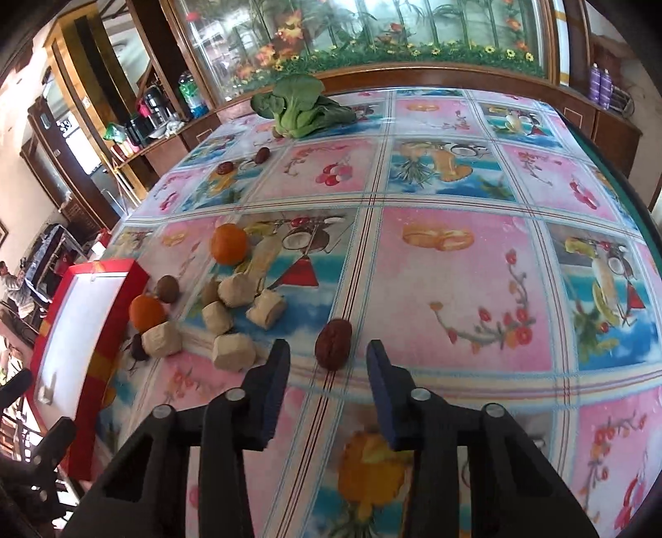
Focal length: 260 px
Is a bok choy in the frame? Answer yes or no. yes
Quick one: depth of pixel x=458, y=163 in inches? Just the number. 8.7
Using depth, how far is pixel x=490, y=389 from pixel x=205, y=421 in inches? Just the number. 5.2
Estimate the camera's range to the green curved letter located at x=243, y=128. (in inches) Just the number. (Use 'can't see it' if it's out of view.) can't see it
